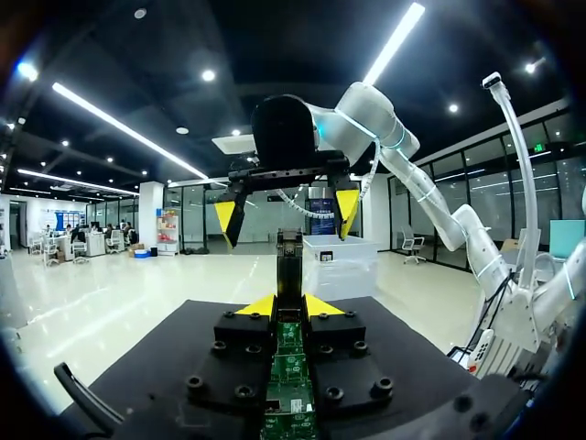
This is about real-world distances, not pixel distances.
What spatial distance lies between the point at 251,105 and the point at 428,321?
3.673m

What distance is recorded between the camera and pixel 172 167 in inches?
174.16

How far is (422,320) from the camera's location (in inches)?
64.02

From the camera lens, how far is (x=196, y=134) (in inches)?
118.94

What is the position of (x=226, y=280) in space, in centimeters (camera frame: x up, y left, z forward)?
(-104.2, 125.5, 329.1)

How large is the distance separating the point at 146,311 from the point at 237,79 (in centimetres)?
311.2

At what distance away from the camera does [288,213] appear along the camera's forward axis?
5.599 m

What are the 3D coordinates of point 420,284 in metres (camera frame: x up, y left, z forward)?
(-1.063, -2.186, 2.708)

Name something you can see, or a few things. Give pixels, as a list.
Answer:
- slim dark metal optical module (290, 261)

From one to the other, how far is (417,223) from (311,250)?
3.783m

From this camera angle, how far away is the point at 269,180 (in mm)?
212

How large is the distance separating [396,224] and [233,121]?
16.441ft

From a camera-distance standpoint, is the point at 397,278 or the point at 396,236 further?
the point at 396,236

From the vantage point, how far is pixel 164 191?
5305 millimetres

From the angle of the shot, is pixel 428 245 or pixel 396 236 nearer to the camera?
pixel 428 245

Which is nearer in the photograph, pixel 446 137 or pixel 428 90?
pixel 428 90

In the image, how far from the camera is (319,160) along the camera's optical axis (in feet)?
0.679

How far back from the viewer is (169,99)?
184.0cm
